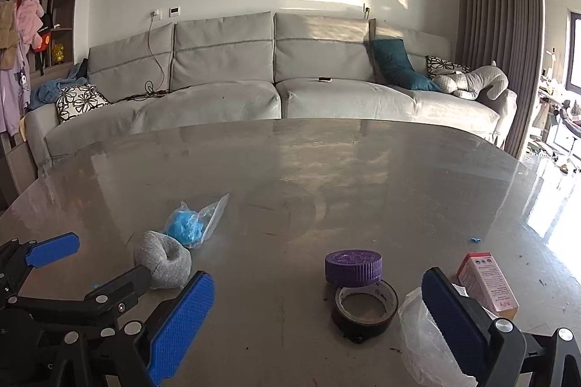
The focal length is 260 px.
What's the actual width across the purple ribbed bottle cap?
Roughly 0.044 m

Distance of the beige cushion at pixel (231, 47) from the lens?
Roughly 1.454 m

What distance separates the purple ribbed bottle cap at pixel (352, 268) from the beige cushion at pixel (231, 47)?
Roughly 1.792 m

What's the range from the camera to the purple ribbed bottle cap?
Roughly 0.188 m

